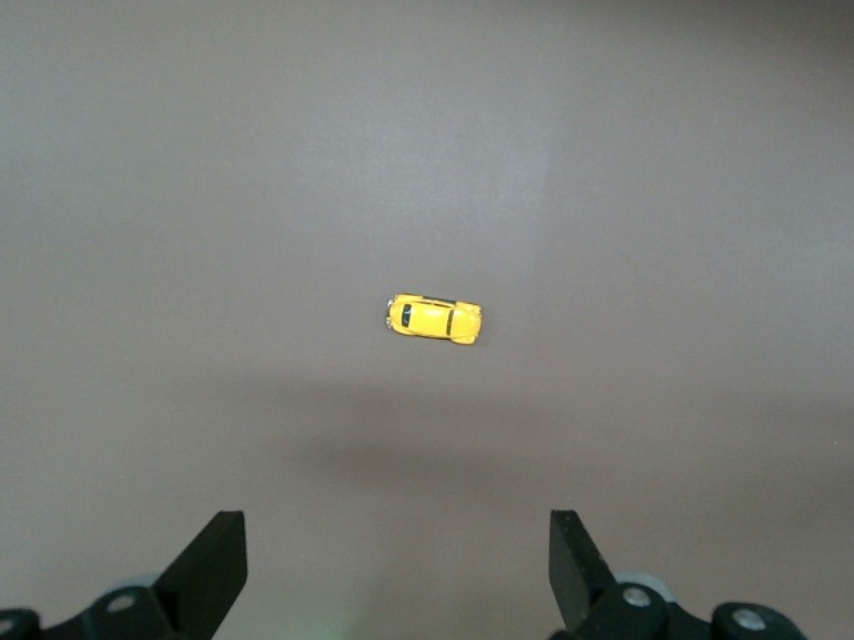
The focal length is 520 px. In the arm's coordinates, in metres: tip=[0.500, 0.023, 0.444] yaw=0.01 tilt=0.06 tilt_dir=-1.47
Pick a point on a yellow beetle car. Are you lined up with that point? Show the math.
Yellow beetle car: at (434, 320)
Going straight down, the gripper lands at: (420, 324)
Gap right in the image ≈ 0.016 m
Gap up in the image ≈ 0.004 m
Image right, in the arm's axes = (cos(yaw), sin(yaw)) = (cos(0.01), sin(0.01)) = (1.000, 0.010)
Image up, in the arm's axes = (-sin(yaw), cos(yaw)) = (-0.010, 1.000)
Move = gap right × image right + gap up × image up = 0.016 × (1.000, 0.010) + 0.004 × (-0.010, 1.000) = (0.016, 0.004) m
New position = tip + move = (0.500, 0.023) + (0.016, 0.004) = (0.516, 0.027) m
Distance to move = √(0.016² + 0.004²) = 0.016 m
Lined up (within 0.02 m)? 0.016 < 0.02, so yes
